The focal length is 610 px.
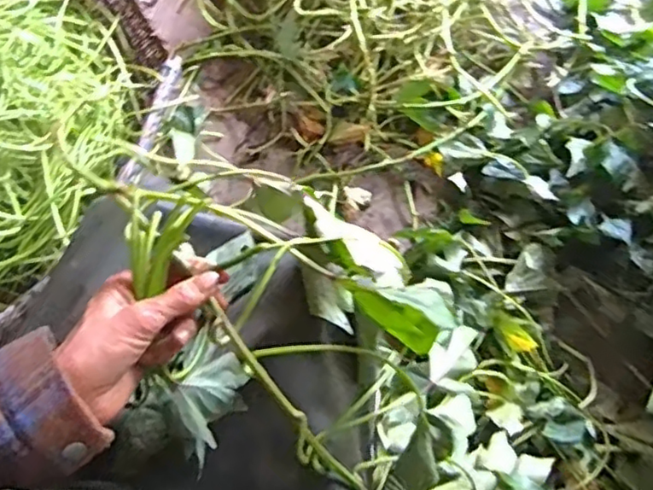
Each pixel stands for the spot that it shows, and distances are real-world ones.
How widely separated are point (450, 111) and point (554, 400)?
0.466 metres

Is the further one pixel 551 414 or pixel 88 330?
pixel 551 414

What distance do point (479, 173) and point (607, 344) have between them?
317mm

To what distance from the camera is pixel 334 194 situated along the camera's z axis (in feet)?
3.308

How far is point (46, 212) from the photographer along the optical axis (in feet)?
2.769

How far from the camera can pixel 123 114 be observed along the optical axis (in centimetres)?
95.2

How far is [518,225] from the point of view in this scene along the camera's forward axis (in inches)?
39.36

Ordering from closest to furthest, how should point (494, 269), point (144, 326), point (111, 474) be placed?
point (144, 326)
point (111, 474)
point (494, 269)

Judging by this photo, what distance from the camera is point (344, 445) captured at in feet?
1.694

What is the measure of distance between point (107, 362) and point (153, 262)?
7.4 cm

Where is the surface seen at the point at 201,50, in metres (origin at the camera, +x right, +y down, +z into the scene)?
(-0.230, -0.357, 1.053)

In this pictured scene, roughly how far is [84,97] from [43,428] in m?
0.695

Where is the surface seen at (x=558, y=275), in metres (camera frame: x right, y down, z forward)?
(0.344, 0.037, 0.988)

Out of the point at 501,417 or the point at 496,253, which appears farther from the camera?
the point at 496,253

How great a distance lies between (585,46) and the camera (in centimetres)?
103.2

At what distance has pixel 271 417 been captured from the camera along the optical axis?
0.488 m

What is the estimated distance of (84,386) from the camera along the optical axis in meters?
0.373

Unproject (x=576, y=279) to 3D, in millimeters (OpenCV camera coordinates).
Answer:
(363, 42, 972)

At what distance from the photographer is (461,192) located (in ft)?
3.340

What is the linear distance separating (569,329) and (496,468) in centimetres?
32.5

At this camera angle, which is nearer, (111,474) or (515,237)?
(111,474)

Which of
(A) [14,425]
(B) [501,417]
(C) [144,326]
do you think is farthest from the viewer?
(B) [501,417]

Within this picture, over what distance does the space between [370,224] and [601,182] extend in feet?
1.149
